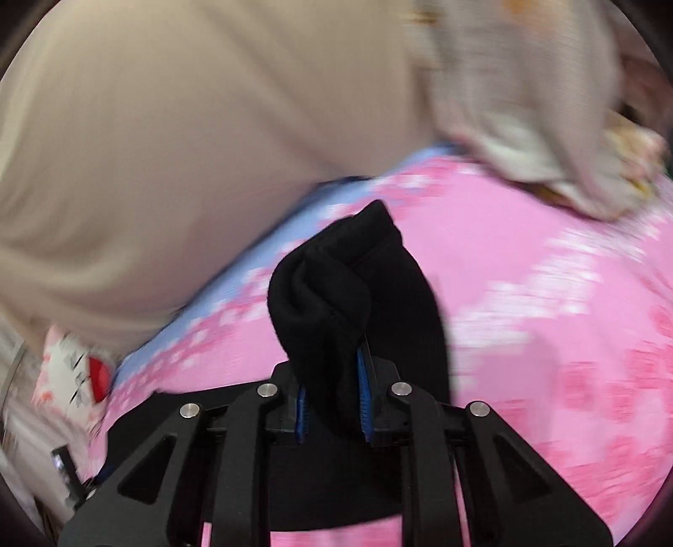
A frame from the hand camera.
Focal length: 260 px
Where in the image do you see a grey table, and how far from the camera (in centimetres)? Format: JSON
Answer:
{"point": null, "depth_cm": null}
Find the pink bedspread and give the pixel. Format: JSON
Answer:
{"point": [547, 316]}
